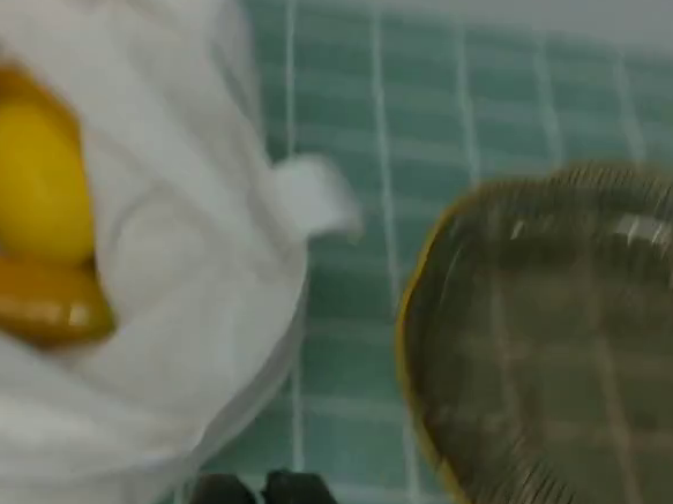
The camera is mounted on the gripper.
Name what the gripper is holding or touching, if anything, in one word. Nothing
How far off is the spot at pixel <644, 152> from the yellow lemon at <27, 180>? 36.6 cm
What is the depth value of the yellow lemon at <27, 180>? 37.5 cm
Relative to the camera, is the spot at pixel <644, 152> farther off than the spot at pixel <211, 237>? Yes
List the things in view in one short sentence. There are yellow and orange fruits or vegetables in a white cloth bag or liner, a dish with a gold-coloured rim, a green checked surface and dark gripper tips.
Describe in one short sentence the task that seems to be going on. The robot seems to be moving produce between a white cloth bag or liner and a dish.
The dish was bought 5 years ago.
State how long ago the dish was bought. 5 years ago
